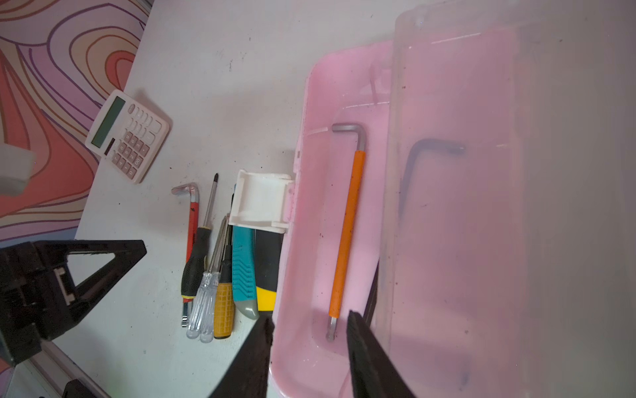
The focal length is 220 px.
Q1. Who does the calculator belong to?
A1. The photo doesn't show who owns the calculator, so I can't tell.

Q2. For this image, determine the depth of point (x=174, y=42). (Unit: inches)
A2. 18.0 inches

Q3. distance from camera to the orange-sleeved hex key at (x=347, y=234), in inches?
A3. 8.9 inches

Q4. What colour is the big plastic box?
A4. The big plastic box is pink.

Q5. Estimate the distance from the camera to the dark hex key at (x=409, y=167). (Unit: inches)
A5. 8.8 inches

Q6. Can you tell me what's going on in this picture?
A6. A gripper is at a pale tabletop that holds a plastic box with hex keys inside, a row of hand tools and a small calculator.

